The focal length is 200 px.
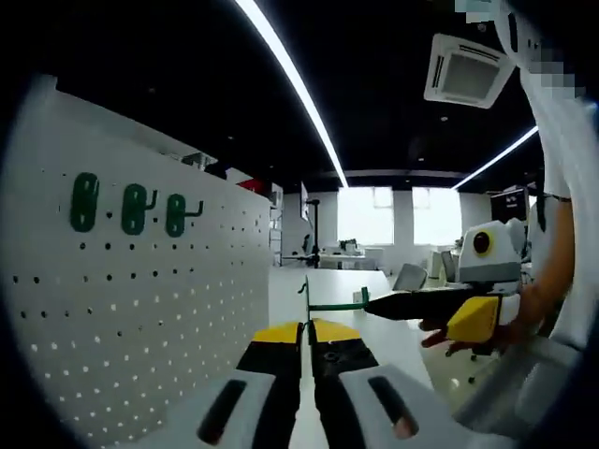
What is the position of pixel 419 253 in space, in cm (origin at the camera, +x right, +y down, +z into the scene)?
(328.4, 68.4, 482.8)

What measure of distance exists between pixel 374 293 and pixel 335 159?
322.8cm

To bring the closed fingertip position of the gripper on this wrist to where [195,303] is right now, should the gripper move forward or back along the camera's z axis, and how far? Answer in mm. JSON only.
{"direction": "forward", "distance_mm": 73}

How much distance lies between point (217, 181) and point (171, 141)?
3.063 meters

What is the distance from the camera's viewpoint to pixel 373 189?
5318 mm

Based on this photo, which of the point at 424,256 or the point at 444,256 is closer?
the point at 444,256

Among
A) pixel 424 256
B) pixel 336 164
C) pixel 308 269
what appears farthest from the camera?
pixel 424 256

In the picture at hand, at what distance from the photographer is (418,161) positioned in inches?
148.72

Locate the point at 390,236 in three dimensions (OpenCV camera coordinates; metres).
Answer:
(2.423, 0.208, 5.065)

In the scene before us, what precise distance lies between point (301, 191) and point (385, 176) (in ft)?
13.205

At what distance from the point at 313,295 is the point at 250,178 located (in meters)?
4.147

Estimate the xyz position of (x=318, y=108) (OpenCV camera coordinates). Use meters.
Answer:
(0.232, -1.725, 2.453)

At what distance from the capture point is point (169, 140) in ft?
7.453

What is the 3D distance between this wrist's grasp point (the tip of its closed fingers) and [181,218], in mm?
152

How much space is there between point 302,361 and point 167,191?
0.447 m

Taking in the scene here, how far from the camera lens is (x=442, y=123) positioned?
6.989ft

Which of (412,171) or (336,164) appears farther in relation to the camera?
(412,171)

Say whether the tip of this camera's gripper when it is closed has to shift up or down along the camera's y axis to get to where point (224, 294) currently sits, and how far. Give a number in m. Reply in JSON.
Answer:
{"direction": "down", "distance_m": 0.041}

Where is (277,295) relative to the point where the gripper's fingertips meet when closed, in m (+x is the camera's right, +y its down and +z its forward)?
(-0.128, 0.297, 0.867)

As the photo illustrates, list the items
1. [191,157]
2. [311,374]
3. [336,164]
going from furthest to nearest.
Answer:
[336,164] → [191,157] → [311,374]

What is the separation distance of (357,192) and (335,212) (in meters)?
0.860

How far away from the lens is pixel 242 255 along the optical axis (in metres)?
0.297

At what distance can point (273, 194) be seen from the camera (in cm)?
469.4

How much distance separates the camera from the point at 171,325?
15.8 centimetres

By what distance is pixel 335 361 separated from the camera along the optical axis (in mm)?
62

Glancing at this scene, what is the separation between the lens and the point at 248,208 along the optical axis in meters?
0.313

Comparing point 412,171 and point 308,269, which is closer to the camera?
point 308,269
